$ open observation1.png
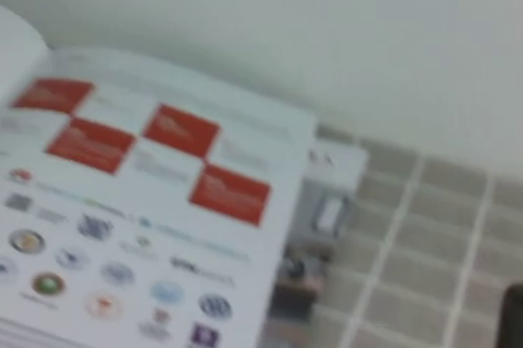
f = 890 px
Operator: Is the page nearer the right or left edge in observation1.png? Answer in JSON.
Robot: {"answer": "left"}
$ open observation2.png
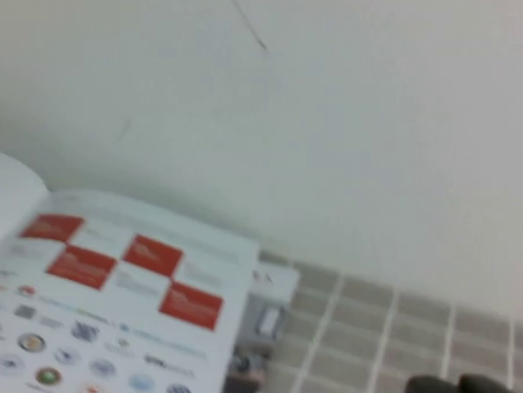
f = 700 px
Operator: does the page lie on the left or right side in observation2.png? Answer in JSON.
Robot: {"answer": "left"}
